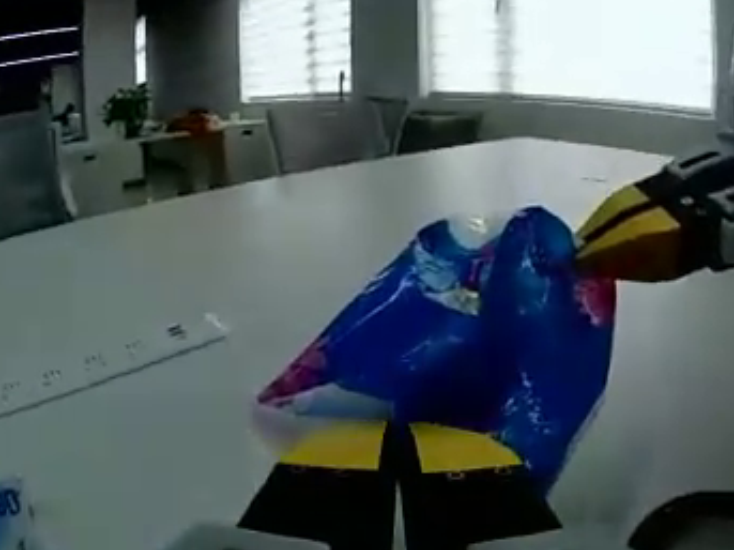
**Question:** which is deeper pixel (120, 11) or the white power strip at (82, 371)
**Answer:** pixel (120, 11)

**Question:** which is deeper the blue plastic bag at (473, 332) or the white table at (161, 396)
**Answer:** the white table

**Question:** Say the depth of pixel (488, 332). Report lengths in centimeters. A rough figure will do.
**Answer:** about 15 centimeters

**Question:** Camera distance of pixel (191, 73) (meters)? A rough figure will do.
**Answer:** about 4.97 meters

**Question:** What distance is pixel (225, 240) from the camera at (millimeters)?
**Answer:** about 636 millimeters

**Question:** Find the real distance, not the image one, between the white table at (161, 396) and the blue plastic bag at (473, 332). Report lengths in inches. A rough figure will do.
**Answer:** about 10 inches

